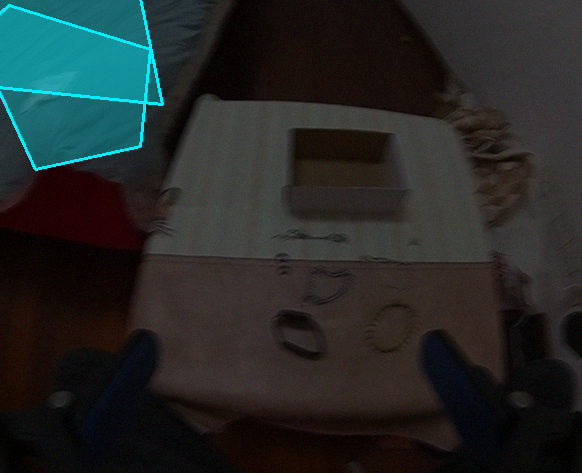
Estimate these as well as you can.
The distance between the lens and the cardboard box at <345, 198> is 19 in.
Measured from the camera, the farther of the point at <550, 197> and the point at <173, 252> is the point at <550, 197>.
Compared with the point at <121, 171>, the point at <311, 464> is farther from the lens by 7 in.
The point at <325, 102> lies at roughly 50 in from the camera.
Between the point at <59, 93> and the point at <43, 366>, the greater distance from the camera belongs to the point at <43, 366>.
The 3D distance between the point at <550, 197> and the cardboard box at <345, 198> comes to 32 in.
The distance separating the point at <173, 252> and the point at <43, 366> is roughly 31 in.
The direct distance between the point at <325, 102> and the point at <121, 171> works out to 40 in.
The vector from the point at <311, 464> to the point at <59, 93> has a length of 39 in.
